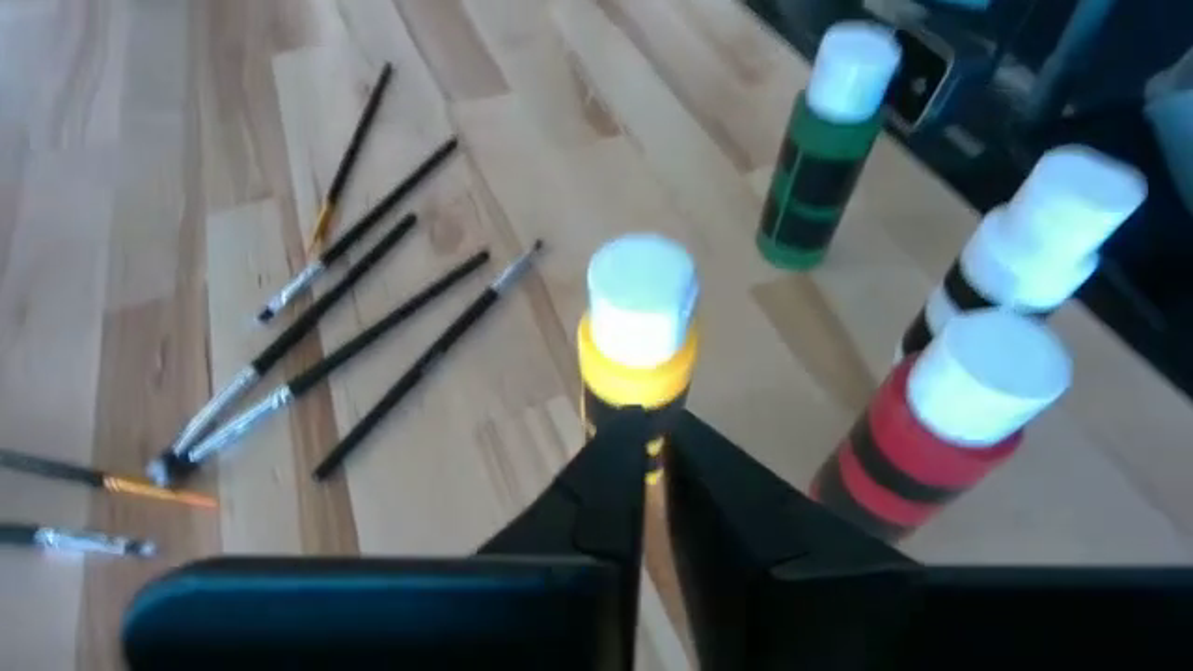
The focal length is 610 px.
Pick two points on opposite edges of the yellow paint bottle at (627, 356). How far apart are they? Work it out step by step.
Physical size ~ 3.2 cm
Endpoints: (577, 355), (695, 359)
Size in the image = sqrt((695 - 577)**2 + (359 - 355)**2) = 118 px
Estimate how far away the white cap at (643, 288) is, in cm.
15.1
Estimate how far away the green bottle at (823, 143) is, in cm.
23.1
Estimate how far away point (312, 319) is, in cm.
25.9
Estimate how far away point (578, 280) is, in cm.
27.5
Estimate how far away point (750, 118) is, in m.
0.35
